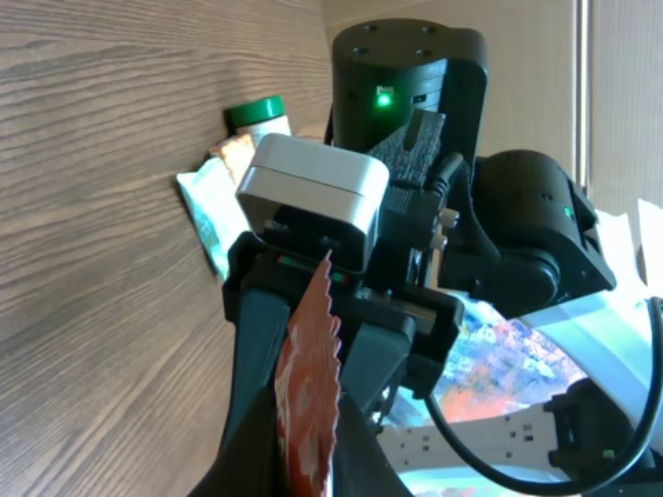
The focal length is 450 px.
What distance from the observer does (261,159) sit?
0.436 ft

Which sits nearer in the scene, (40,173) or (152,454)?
(40,173)

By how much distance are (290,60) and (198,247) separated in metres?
0.41

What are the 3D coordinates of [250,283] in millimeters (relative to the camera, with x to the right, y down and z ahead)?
(-33, 14, 177)

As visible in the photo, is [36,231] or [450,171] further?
[36,231]

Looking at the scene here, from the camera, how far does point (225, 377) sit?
505 mm

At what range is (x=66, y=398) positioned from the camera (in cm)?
31.5

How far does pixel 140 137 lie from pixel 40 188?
0.12 metres

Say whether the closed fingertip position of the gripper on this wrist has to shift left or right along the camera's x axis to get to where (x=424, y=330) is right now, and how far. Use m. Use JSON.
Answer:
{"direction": "right", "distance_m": 0.046}

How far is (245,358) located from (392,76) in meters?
0.13

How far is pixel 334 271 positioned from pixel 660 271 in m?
0.90

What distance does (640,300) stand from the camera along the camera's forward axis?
26.8cm

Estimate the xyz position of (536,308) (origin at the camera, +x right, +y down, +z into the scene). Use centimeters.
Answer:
(11.1, 3.3, 25.4)

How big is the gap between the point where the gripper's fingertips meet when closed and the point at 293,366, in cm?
2.1

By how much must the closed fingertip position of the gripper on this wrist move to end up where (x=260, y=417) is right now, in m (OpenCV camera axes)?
(-0.003, -0.007, -0.025)

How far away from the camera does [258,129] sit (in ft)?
1.74

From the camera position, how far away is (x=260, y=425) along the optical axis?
0.221 ft

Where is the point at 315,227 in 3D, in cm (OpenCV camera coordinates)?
(-0.5, -0.6, 13.6)

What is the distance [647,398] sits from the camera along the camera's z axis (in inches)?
12.00

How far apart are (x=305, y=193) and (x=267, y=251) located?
0.218ft

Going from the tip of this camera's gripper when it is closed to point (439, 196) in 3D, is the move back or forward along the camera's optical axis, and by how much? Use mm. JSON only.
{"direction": "forward", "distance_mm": 44}

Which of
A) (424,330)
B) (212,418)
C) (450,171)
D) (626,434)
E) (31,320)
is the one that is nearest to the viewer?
(450,171)

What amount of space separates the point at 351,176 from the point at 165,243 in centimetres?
34.1

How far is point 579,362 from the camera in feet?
0.97

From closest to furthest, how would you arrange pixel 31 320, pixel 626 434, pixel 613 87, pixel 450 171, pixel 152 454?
pixel 450 171 < pixel 31 320 < pixel 626 434 < pixel 152 454 < pixel 613 87

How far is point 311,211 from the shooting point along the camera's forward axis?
0.13 meters

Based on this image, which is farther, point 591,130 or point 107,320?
point 591,130
